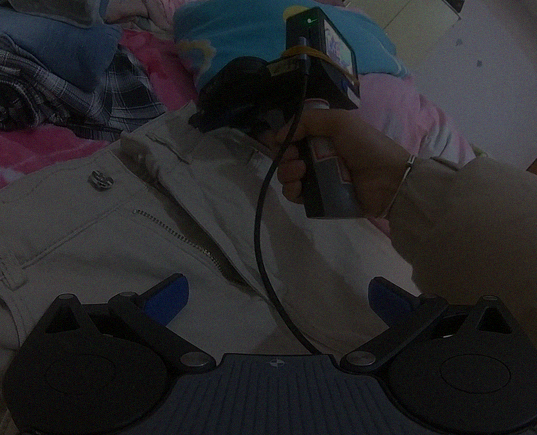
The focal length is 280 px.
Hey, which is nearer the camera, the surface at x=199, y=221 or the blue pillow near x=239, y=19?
The surface at x=199, y=221 is closer to the camera.
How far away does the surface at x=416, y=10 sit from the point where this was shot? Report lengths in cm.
Looks like 134.8 cm.
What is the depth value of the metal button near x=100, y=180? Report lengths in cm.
15.1 cm from the camera.
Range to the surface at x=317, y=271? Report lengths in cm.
I'd say 23.4 cm.
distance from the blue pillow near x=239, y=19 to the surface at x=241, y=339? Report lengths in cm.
Approximately 37.7 cm.
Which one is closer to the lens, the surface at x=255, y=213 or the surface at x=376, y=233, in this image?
The surface at x=255, y=213 is closest.
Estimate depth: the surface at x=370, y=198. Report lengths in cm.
19.9 cm or so.
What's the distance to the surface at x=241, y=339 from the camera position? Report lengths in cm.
Roughly 14.3 cm.
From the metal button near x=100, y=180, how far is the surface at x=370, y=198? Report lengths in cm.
That's roughly 18.7 cm.
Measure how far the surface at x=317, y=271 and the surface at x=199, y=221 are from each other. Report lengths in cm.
Estimated: 11.3 cm.
